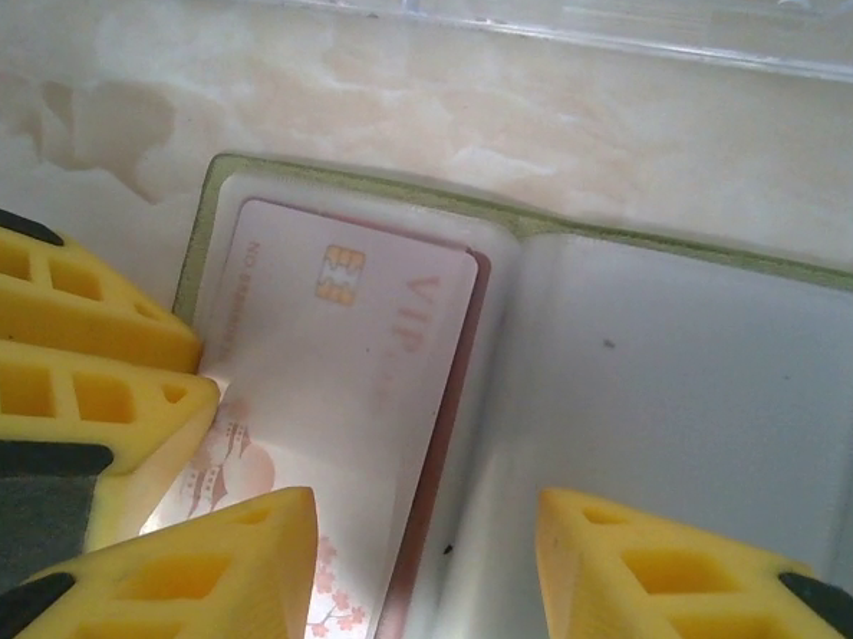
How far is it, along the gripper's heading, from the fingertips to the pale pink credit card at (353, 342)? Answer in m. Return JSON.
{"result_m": 0.033}
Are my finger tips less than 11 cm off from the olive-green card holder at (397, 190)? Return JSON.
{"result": true}
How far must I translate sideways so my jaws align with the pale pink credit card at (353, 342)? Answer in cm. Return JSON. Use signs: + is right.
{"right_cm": -1.5}
